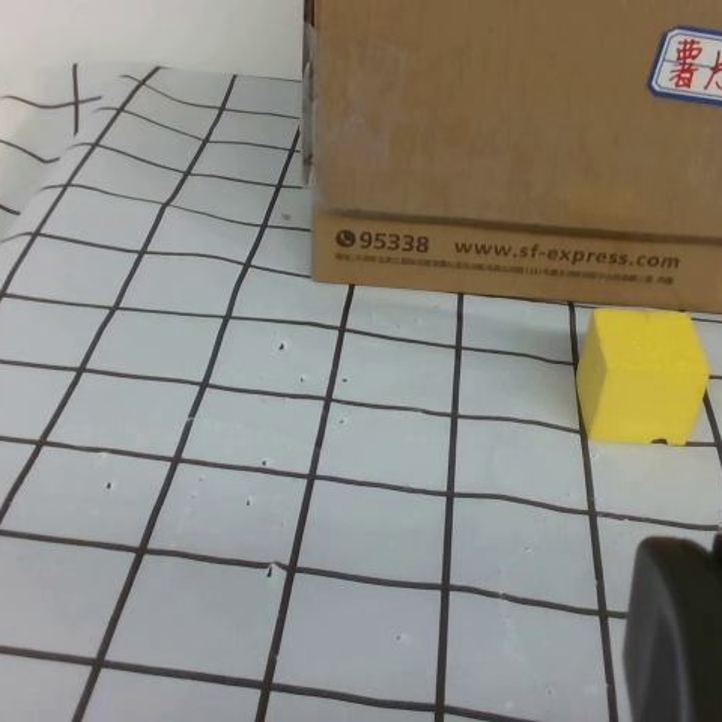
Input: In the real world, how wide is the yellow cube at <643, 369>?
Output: 4.7cm.
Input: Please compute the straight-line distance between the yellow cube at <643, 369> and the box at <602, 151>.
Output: 9.0cm.
